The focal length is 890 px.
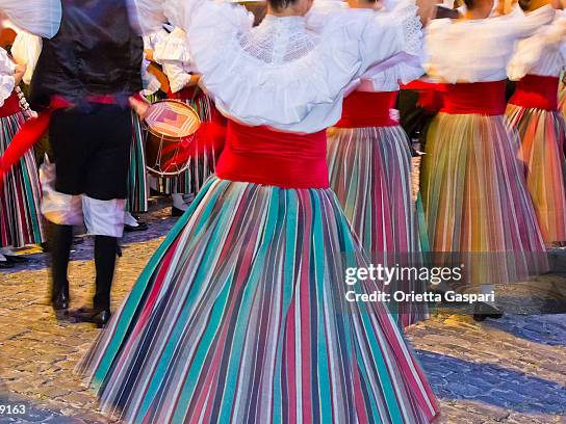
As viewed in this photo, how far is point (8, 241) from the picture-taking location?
18.5 feet

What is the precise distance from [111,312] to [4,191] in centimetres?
142

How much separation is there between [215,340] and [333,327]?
0.38 metres

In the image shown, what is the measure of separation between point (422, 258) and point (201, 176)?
2.98 metres

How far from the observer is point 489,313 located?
481 centimetres

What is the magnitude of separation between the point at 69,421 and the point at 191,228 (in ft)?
3.27

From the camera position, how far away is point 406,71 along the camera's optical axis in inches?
171

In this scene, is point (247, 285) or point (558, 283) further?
point (558, 283)

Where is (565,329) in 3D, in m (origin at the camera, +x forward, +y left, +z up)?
(4.70, -1.49, -0.62)

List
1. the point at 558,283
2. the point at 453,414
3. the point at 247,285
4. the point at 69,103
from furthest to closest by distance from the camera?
1. the point at 558,283
2. the point at 69,103
3. the point at 453,414
4. the point at 247,285

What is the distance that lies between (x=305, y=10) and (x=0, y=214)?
326 cm

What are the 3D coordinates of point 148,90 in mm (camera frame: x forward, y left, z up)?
(6176, 940, 845)

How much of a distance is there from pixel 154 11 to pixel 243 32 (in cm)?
126

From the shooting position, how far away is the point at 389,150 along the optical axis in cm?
435

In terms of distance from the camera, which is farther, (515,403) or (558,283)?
(558,283)

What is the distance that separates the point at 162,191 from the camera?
23.2 feet

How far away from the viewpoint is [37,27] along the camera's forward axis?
378cm

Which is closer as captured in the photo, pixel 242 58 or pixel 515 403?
pixel 242 58

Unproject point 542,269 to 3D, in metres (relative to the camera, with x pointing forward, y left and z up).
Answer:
(4.86, -1.42, -0.32)

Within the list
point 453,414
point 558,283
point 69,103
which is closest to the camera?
point 453,414

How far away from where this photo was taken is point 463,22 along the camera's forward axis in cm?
454

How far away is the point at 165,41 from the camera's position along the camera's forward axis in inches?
261

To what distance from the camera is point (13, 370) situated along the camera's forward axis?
3.90 meters
